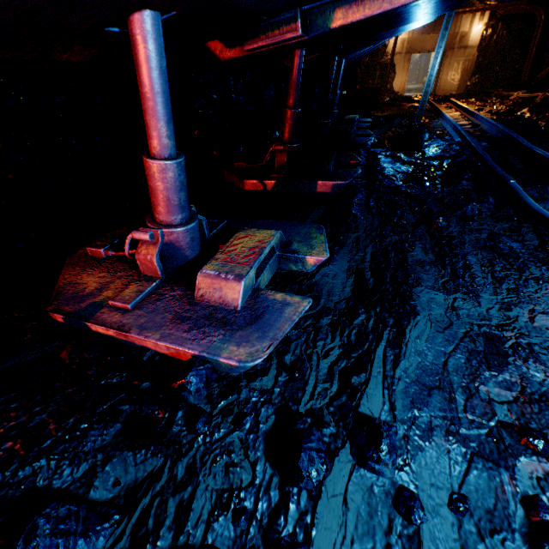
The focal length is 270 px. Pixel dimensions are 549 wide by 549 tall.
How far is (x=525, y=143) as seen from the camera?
4922mm

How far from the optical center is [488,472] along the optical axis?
111 centimetres

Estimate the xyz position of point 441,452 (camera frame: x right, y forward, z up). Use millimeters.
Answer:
(710, 1168, -757)

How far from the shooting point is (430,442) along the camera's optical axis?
1198 millimetres

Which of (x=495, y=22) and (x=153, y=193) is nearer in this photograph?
(x=153, y=193)

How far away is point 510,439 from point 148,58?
254 centimetres

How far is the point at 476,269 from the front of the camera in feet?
7.20

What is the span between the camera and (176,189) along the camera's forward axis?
1884 mm

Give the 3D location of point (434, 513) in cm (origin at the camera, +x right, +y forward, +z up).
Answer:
(59, 101, -88)

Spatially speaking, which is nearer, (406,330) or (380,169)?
(406,330)

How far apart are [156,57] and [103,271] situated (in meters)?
1.55

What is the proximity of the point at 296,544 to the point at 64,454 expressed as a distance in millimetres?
988

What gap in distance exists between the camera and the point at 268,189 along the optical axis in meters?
3.99

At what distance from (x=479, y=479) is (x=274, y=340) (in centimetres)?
102

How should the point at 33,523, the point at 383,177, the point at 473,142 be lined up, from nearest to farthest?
the point at 33,523 < the point at 383,177 < the point at 473,142

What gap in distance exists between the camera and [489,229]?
2773 millimetres

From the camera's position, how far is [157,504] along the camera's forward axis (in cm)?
105

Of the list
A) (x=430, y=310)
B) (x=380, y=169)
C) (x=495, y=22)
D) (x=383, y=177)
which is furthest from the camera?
(x=495, y=22)

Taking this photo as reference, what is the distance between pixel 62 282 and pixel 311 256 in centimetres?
195

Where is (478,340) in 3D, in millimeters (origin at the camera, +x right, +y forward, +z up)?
(1219, 1643, -398)

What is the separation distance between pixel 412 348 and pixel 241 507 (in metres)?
1.16

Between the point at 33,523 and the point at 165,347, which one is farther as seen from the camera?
the point at 165,347

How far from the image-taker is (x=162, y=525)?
999 mm
